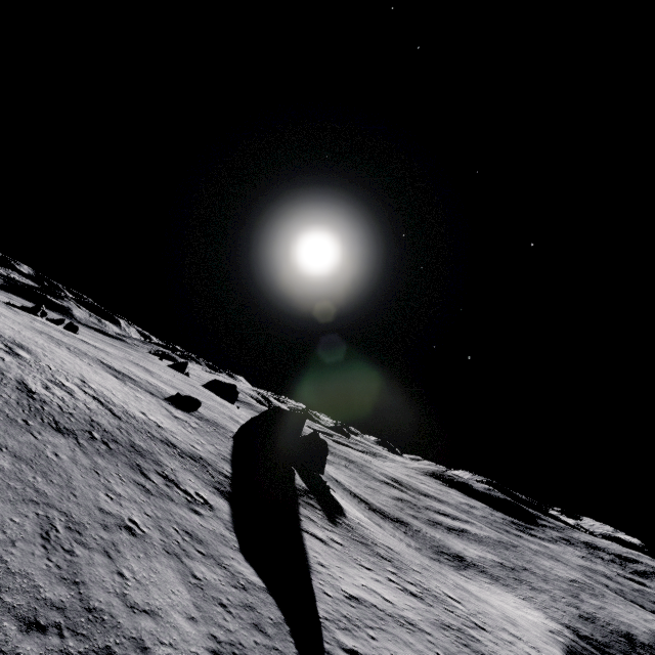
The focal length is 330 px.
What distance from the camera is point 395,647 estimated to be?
13953 millimetres

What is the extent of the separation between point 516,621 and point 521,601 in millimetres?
42357

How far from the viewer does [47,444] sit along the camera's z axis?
12945mm

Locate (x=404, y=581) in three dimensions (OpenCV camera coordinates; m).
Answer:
(5.18, 17.04, 21.94)

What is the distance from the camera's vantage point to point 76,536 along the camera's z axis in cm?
970

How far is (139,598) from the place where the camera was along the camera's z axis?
912 cm

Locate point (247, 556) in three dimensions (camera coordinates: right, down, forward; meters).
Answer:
(-3.62, 10.32, 14.77)

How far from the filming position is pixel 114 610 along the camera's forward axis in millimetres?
8297

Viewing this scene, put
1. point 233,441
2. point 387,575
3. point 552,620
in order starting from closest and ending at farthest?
1. point 387,575
2. point 233,441
3. point 552,620

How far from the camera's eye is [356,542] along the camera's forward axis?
24969 millimetres

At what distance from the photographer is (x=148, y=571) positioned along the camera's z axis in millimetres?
10289

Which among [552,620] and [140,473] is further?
[552,620]

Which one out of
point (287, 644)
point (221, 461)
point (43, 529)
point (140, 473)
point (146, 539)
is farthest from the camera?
point (221, 461)

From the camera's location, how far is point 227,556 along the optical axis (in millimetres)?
13836

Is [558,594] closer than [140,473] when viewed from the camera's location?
No

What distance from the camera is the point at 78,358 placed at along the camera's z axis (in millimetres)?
29688

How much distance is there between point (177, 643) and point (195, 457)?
1520cm

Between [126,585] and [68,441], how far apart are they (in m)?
7.79

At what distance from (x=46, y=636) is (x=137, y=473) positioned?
9341 millimetres

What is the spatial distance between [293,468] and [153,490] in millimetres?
28396

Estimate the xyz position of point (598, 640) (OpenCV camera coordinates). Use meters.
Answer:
(47.55, 54.92, 57.53)

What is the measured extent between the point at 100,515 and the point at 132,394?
19.6 meters

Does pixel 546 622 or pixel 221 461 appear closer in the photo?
pixel 221 461
